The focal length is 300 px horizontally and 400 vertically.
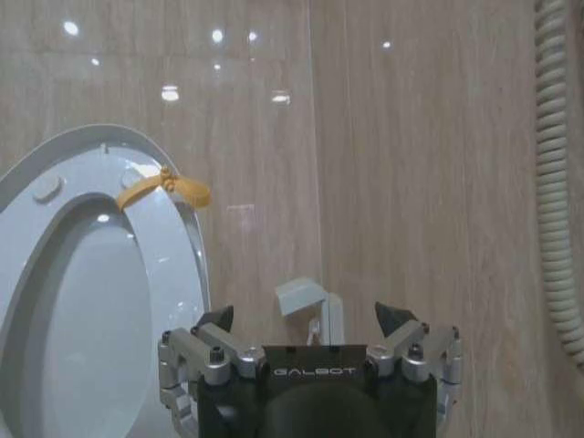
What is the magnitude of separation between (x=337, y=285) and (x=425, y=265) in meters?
0.330

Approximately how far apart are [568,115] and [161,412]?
1.666ft

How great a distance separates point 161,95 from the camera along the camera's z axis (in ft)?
2.521

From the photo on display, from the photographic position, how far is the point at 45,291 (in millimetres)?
472

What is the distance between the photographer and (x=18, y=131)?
2.270 feet

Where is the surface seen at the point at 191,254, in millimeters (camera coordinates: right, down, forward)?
(-165, 38, 475)

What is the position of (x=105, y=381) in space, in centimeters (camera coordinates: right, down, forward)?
(-30.5, 19.3, 47.4)

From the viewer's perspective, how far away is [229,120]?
2.599 feet

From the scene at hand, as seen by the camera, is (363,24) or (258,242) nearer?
(363,24)

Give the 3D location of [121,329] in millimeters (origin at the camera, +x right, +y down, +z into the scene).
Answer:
(-289, 135, 493)

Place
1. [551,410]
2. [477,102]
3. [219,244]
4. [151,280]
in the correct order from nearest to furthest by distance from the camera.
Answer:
[551,410], [477,102], [151,280], [219,244]

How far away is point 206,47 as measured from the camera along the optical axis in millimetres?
802

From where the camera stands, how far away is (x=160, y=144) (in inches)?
29.82

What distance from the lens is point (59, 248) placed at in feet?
1.587

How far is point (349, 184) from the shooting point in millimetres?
611

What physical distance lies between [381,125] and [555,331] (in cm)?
31.5

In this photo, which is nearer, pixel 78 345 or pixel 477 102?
pixel 477 102

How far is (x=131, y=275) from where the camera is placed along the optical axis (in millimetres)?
508

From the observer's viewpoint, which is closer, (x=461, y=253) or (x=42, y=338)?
(x=461, y=253)

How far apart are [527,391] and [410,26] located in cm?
34.2

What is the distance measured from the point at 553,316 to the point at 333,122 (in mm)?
526

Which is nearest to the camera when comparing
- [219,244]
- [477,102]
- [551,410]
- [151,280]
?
[551,410]

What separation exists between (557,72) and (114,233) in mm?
596
